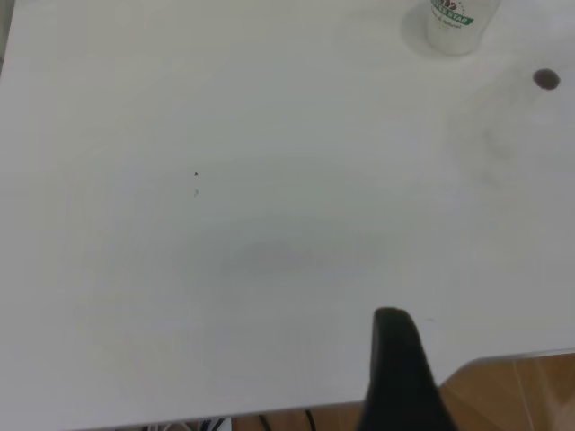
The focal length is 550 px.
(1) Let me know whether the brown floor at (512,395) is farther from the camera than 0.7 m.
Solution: yes
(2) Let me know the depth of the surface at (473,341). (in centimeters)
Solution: roughly 46 cm
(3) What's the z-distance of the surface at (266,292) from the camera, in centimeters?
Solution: roughly 49 cm
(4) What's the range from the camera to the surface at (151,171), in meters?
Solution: roughly 0.55 m
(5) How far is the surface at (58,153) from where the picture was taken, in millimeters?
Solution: roughly 560 mm
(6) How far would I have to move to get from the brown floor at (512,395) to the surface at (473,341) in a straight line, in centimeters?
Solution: roughly 97 cm
